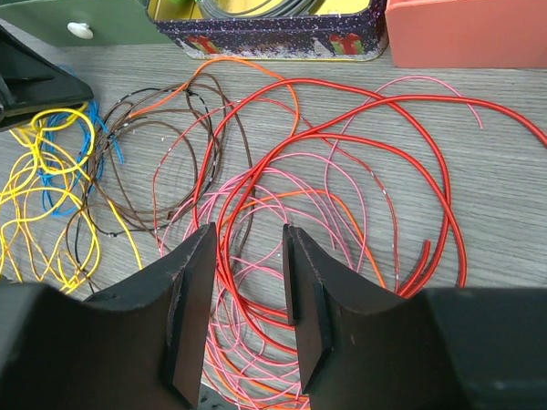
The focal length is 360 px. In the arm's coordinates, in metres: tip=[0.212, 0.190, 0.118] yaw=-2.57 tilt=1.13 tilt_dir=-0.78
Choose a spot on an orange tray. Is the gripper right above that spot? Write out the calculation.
Orange tray: pixel (490, 26)
Going straight down, the gripper lands at: (317, 247)
Error right in the image ≈ 0.106 m
Error up in the image ≈ 0.105 m
Image right, in the arm's axes = (cos(yaw), sin(yaw)) = (cos(-2.57), sin(-2.57)) = (-0.841, -0.541)
Image up, in the arm's axes = (-sin(yaw), cos(yaw)) = (0.541, -0.841)
Move = error right × image right + error up × image up = 0.106 × (-0.841, -0.541) + 0.105 × (0.541, -0.841) = (-0.032, -0.146) m
Goal = tip + move = (0.212, 0.190) + (-0.032, -0.146) = (0.180, 0.044) m
Length of the move = √((-0.032)² + (-0.146)²) = 0.149 m
Lined up (within 0.02 m)? 0.149 ≥ 0.02, so no
